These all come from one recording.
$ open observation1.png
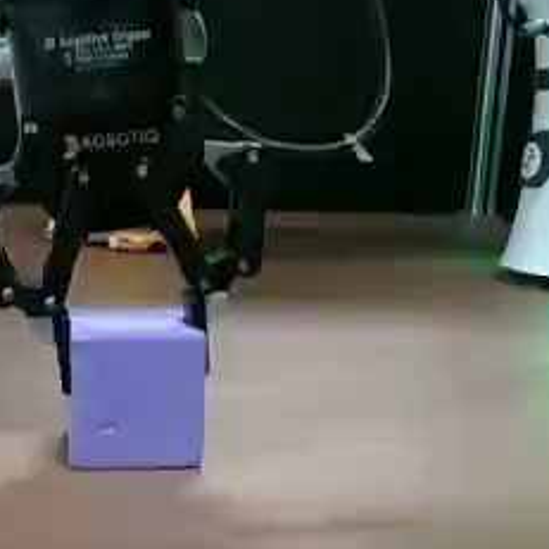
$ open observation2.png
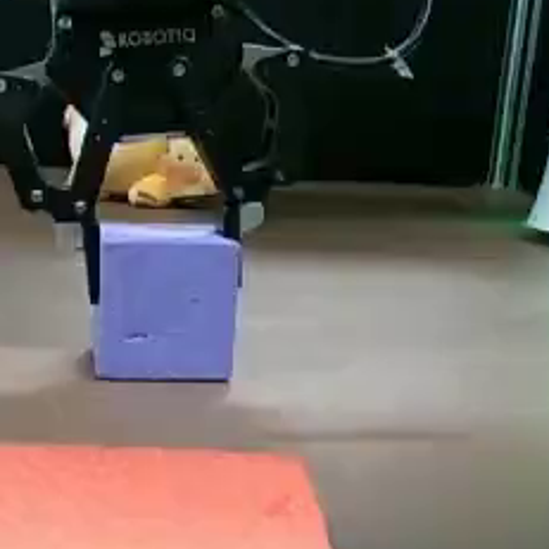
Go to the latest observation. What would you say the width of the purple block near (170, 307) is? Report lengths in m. 0.065 metres
